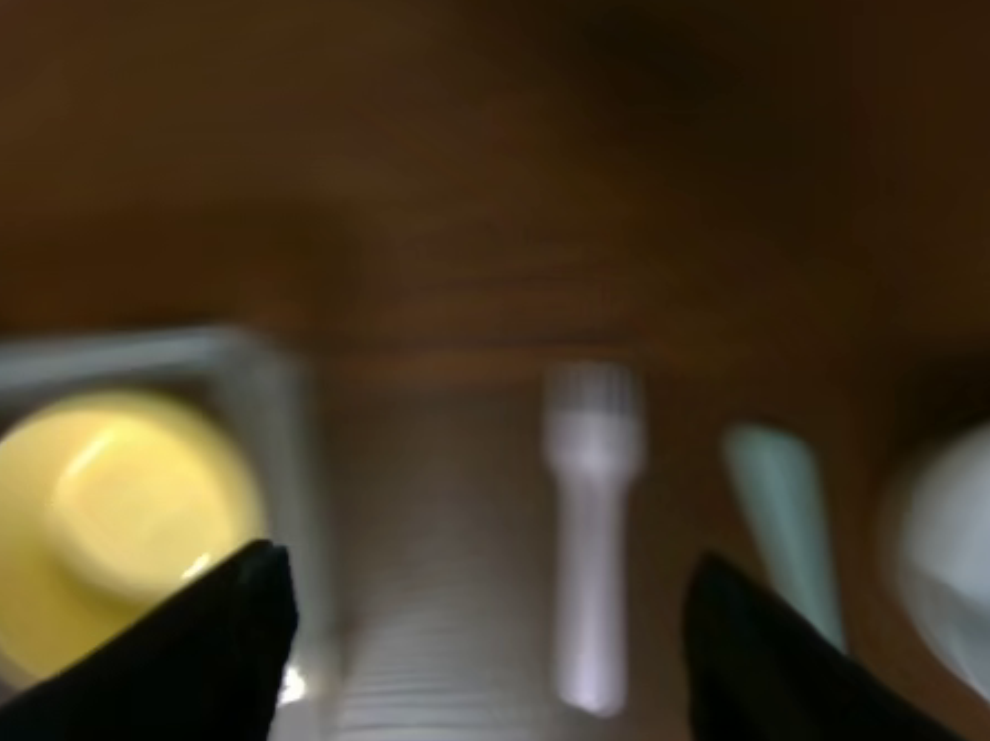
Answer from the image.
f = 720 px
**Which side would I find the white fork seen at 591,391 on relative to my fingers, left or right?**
right

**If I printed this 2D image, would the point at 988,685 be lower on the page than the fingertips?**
yes

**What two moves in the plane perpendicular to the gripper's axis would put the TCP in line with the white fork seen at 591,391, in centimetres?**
right 5.0 cm and down 8.9 cm

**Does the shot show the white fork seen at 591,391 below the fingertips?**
no

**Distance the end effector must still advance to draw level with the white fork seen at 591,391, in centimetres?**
22.2 cm

